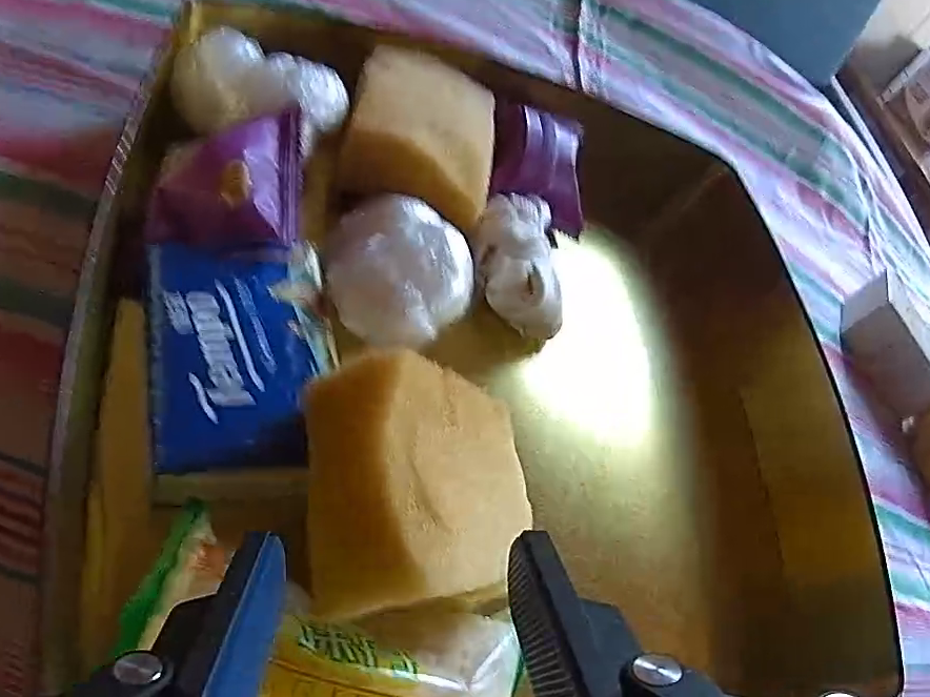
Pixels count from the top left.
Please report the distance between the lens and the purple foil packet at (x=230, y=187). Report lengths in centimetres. 17.7 cm
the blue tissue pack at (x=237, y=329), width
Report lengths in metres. 0.049 m
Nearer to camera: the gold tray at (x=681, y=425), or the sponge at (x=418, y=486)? the sponge
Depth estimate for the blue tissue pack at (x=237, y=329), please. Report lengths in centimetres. 16.9 cm
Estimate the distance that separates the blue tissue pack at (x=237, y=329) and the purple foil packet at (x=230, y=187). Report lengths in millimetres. 43 mm
